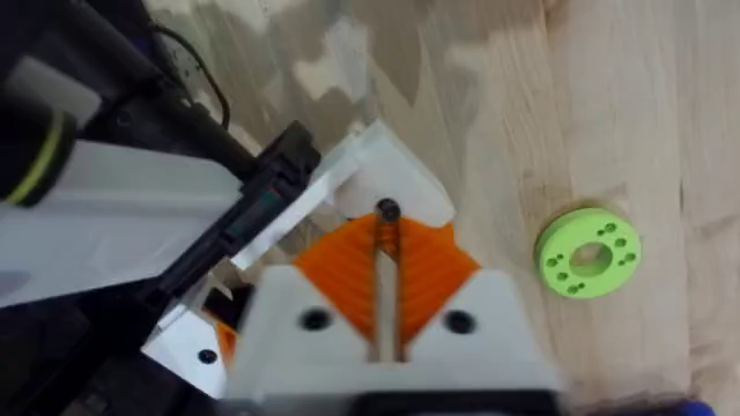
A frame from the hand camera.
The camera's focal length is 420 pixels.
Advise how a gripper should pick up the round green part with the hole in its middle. Close the fingers gently on opposite sides of its outer rim and lift it straight up.
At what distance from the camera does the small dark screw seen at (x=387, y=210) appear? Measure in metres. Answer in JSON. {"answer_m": 0.190}
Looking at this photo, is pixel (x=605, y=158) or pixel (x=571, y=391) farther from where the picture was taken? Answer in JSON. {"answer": "pixel (x=571, y=391)"}
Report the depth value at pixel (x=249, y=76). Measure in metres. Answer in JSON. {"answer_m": 0.339}
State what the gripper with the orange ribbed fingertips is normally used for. It is used to grasp, hold and move objects.
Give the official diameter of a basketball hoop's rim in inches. 18 inches
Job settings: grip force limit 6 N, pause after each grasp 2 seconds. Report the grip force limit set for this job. 6 N
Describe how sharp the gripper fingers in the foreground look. Blurry and out of focus.
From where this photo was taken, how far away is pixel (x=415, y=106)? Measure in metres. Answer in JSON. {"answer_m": 0.346}
